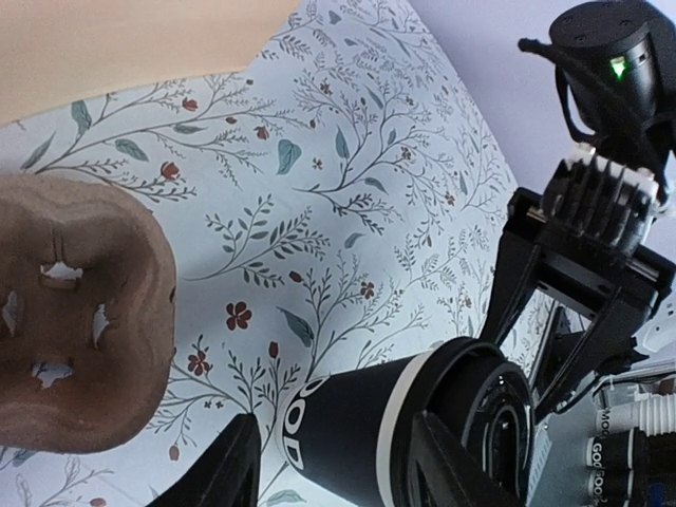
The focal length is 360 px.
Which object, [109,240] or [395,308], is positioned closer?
[109,240]

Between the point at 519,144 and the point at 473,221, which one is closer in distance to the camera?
the point at 473,221

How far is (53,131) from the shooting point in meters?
0.15

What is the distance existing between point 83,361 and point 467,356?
168 mm

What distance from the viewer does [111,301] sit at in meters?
0.14

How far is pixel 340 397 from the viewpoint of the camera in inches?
5.96

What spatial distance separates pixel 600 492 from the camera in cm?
48.0

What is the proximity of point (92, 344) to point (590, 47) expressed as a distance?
27.5 cm

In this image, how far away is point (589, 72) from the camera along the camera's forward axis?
0.13 m

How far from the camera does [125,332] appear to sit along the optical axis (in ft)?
0.40

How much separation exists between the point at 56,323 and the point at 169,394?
6.6cm

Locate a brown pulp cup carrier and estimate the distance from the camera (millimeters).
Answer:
(74, 316), 137 millimeters

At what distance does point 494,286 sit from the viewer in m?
0.17

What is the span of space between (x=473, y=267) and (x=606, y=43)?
287 mm

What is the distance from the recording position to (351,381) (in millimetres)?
157

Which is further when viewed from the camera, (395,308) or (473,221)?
(473,221)

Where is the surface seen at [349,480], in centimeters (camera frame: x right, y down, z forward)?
(0.6, 9.5, 12.7)

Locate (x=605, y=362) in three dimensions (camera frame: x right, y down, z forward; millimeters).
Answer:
(373, 158, 383)
